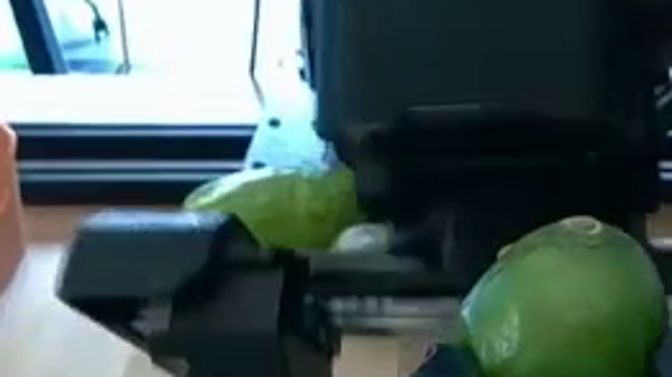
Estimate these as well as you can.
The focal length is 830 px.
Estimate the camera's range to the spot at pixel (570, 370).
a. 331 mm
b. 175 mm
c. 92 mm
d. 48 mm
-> c
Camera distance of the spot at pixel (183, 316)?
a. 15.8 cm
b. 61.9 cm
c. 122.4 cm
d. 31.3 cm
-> a
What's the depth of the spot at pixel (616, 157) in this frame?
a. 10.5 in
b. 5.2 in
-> b
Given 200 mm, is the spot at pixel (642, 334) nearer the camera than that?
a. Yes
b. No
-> a
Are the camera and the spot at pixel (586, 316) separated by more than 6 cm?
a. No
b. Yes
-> b
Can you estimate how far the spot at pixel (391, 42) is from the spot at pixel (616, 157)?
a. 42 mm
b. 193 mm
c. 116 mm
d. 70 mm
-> a
